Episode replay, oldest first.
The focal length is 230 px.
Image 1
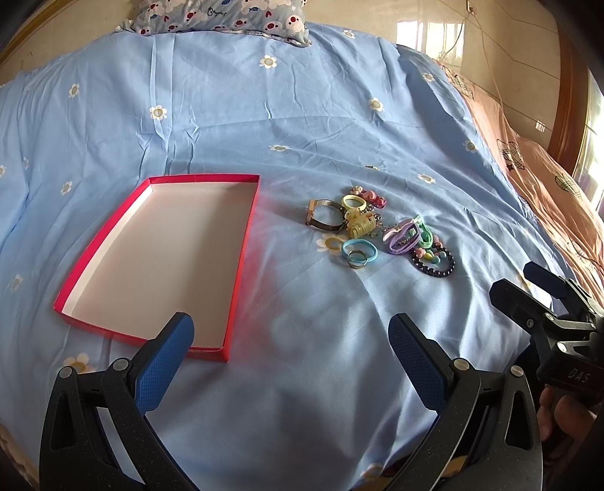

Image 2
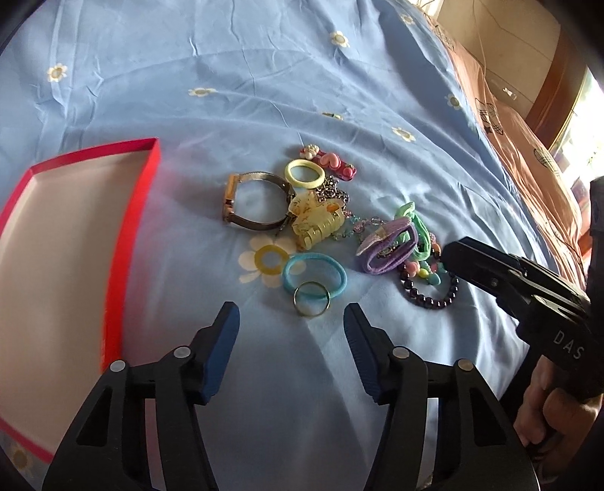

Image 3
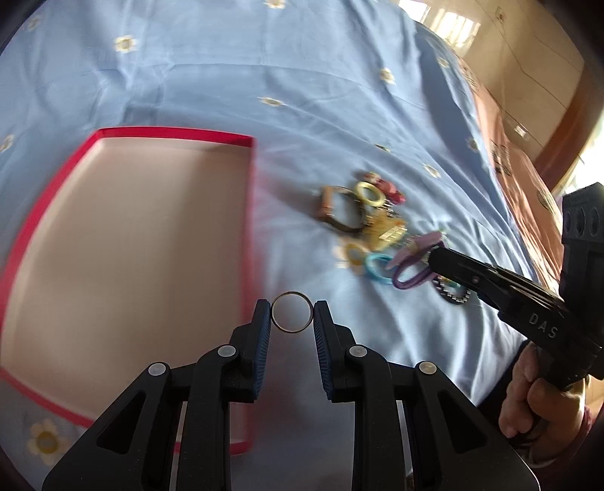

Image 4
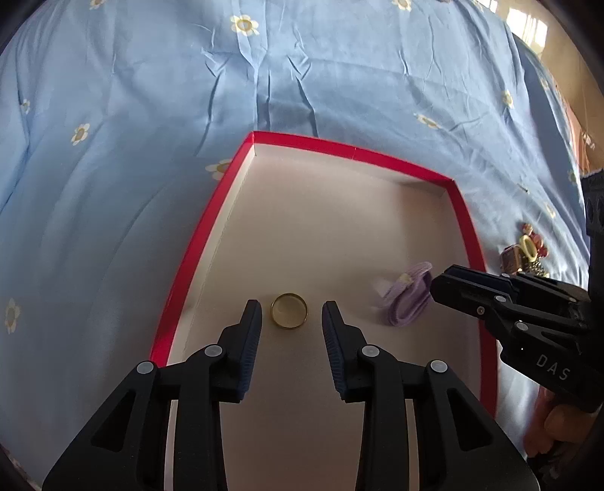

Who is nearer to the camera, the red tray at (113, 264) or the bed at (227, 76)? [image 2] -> the red tray
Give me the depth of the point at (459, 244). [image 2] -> 0.112 m
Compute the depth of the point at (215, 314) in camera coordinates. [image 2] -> 0.132 m
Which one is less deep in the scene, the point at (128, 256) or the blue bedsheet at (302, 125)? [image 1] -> the point at (128, 256)
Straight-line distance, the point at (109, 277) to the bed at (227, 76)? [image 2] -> 0.373 m
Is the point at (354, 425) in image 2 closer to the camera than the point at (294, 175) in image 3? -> yes
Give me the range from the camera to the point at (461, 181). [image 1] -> 0.487 m
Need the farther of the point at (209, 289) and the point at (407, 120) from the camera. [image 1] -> the point at (407, 120)
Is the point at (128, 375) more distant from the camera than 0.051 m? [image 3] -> yes
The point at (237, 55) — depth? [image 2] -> 0.314 m
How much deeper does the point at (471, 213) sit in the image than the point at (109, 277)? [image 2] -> 0.137 m
